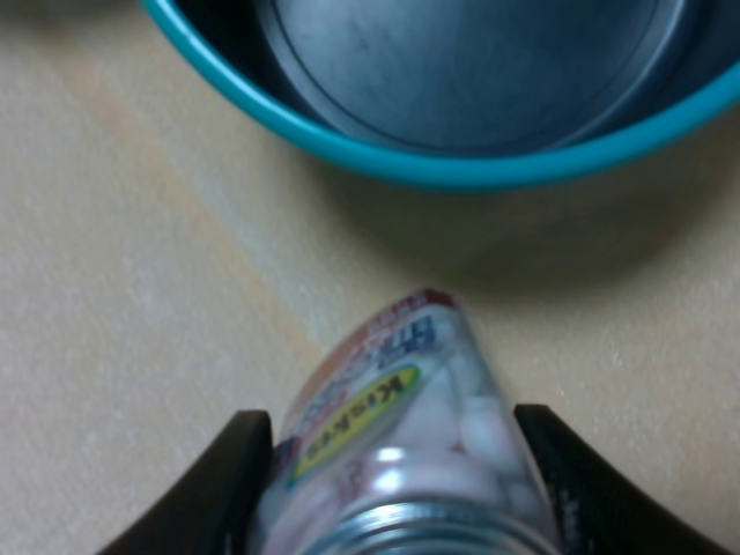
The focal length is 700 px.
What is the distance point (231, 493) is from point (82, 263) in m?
0.09

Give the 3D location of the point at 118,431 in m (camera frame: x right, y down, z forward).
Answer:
(-0.060, 0.036, 0.167)

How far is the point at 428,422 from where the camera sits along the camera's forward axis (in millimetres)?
91

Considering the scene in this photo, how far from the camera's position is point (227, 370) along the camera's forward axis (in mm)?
164

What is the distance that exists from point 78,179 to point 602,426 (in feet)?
0.43

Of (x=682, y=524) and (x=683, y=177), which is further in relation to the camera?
(x=683, y=177)

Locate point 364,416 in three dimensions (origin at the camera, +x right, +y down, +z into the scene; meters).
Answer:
(-0.001, 0.018, 0.094)

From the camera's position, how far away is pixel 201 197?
6.36 inches

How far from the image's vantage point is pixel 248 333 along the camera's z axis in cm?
16.3

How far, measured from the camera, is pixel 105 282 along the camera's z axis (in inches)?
6.50

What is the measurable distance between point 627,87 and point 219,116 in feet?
0.29

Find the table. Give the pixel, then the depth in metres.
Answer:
(139, 290), 0.164 metres

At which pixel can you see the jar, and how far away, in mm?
(404, 428), 91 mm

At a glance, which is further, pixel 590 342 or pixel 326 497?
pixel 590 342

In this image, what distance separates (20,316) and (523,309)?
11.7 cm

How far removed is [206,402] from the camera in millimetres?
165

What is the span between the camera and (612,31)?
14.9cm

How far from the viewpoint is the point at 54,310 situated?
0.547ft
